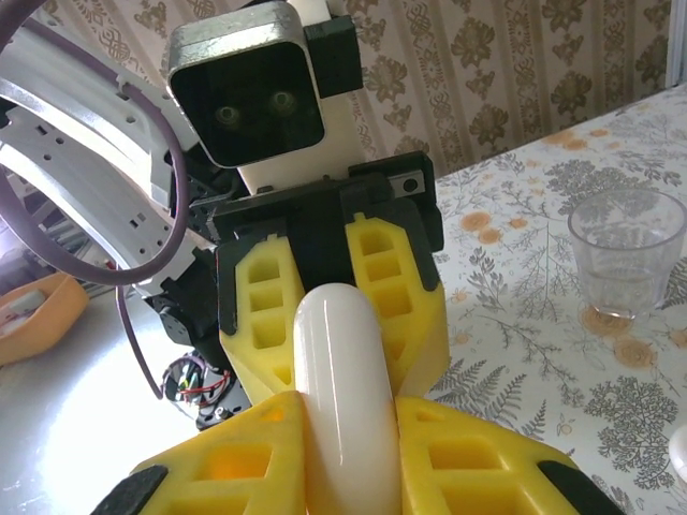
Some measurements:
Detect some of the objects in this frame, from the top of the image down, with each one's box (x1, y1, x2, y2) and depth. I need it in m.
- clear plastic cup: [568, 190, 687, 319], 0.380 m
- orange plastic bowl: [0, 273, 89, 366], 0.722 m

